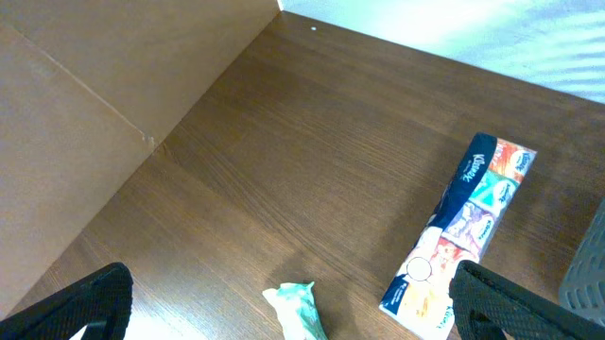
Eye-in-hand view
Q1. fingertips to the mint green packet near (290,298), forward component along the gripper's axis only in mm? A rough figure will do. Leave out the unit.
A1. 198

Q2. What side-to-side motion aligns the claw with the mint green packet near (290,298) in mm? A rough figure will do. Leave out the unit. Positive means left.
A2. 15

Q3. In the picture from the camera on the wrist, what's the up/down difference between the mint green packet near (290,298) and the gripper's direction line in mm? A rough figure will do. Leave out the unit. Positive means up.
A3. -235

